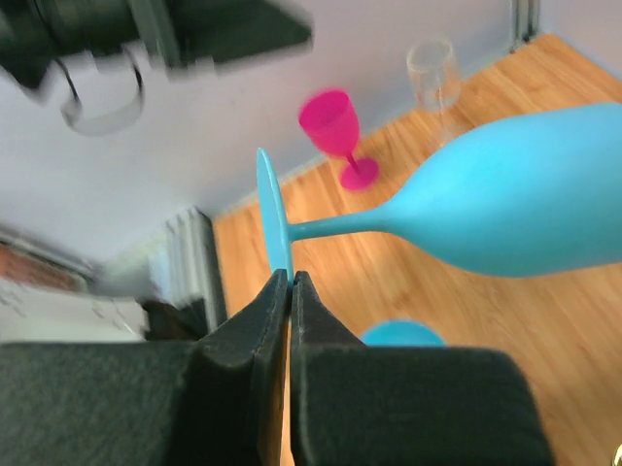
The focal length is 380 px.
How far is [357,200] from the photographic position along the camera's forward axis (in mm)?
655

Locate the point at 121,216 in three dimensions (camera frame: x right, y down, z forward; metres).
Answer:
(-0.387, -0.030, 0.783)

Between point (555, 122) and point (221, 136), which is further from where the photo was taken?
point (221, 136)

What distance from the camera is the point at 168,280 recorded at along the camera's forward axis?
2.503 feet

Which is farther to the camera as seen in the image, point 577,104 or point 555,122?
point 577,104

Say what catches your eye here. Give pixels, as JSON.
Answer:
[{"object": "blue wine glass", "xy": [515, 205]}]

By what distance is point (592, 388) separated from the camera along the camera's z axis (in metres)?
0.406

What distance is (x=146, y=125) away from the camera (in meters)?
0.640

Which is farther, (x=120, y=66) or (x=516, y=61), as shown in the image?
(x=516, y=61)

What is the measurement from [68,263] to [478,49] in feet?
3.077

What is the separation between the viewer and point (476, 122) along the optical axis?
0.623 metres

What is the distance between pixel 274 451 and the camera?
0.079 meters

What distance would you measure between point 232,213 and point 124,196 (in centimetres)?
21.3

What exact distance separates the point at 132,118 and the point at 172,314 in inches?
12.90

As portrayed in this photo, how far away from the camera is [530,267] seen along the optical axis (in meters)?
0.160

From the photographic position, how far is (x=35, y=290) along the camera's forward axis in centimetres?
43.3

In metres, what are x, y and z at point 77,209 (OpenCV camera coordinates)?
(-0.454, -0.042, 0.737)

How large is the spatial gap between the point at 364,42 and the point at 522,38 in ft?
0.998
